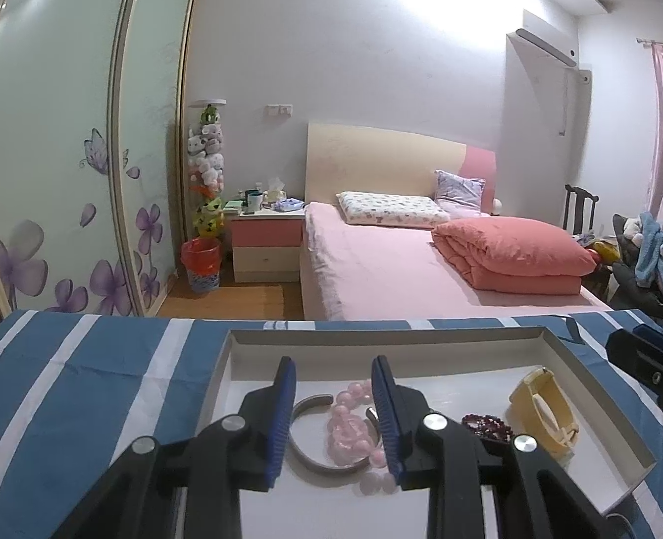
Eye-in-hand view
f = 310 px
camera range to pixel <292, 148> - 1.95 m
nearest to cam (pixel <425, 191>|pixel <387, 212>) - Pixel <387, 212>
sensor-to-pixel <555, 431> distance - 0.17 m
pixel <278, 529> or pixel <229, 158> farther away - Pixel <229, 158>
